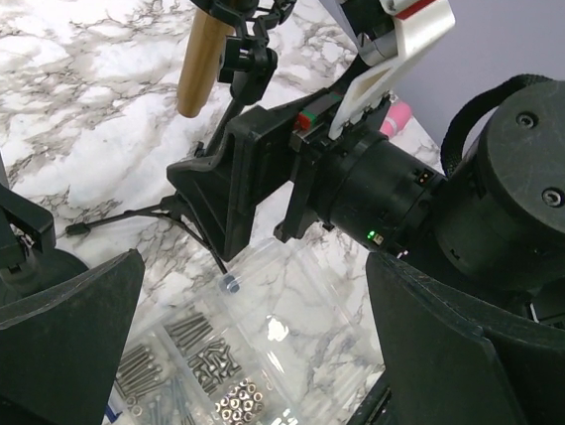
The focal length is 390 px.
The surface at (537, 28) to the surface at (531, 55), how far, in centimetres? No need to be exact. Answer in JSON. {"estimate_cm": 4}
How far is the surface at (478, 283) from where the picture was taken, in centimetres? No need to be exact. Answer in JSON. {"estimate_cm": 17}
distance camera the surface at (356, 399)
In centimetres, please. No need to be exact. Answer in JSON. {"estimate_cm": 49}
Any idea how far the surface at (356, 399) is from the surface at (151, 281), in centimetres? No need to be exact. Answer in JSON. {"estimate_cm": 29}
Compared to the surface at (137, 141), how much farther from the lens is the surface at (531, 55), in centimetres? No need to be exact. Answer in JSON. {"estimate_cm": 13}
What's the depth to the surface at (537, 28), in centimetres? No need to be exact. Answer in JSON. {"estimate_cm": 60}
